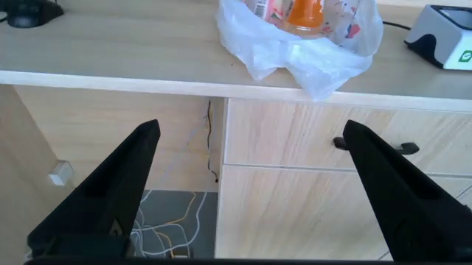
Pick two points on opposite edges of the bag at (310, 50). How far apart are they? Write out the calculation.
Actual size: about 20.9 cm
Endpoints: (228, 50), (376, 50)
Apparent size = 376 - 228 = 148 px
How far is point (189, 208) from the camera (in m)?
1.202
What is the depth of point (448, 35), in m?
0.389
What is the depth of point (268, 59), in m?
0.291
